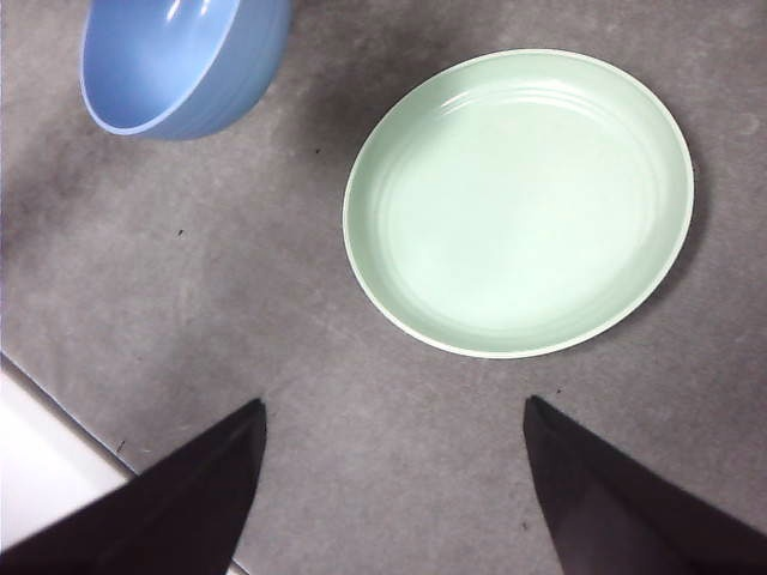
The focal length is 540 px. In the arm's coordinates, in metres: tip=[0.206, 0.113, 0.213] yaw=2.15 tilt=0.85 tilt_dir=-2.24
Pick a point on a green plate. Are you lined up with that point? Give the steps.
Green plate: pixel (518, 204)
Where the gripper would land if lowered straight down: (513, 482)
Gap right in the picture ≈ 0.019 m
Gap up in the picture ≈ 0.162 m
Picture right, in the arm's axes = (cos(yaw), sin(yaw)) = (cos(2.15), sin(2.15)) = (-0.547, 0.837)
Picture up, in the arm's axes = (-sin(yaw), cos(yaw)) = (-0.837, -0.547)
Move = gap right × picture right + gap up × picture up = 0.019 × (-0.547, 0.837) + 0.162 × (-0.837, -0.547) = (-0.146, -0.073) m
Goal = tip + move = (0.206, 0.113) + (-0.146, -0.073) = (0.060, 0.040) m
Length of the move = √((-0.146)² + (-0.073)²) = 0.163 m
Lined up (within 0.02 m)? 0.163 ≥ 0.02, so no
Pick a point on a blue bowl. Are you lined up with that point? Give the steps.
Blue bowl: pixel (174, 68)
Where the gripper would land if lowered straight down: (513, 482)
Gap right in the picture ≈ -0.173 m
Gap up in the picture ≈ 0.238 m
Picture right, in the arm's axes = (cos(yaw), sin(yaw)) = (cos(2.15), sin(2.15)) = (-0.547, 0.837)
Picture up, in the arm's axes = (-sin(yaw), cos(yaw)) = (-0.837, -0.547)
Move = gap right × picture right + gap up × picture up = -0.173 × (-0.547, 0.837) + 0.238 × (-0.837, -0.547) = (-0.105, -0.275) m
Goal = tip + move = (0.206, 0.113) + (-0.105, -0.275) = (0.101, -0.162) m
Length of the move = √((-0.105)² + (-0.275)²) = 0.294 m
Lined up (within 0.02 m)? 0.294 ≥ 0.02, so no
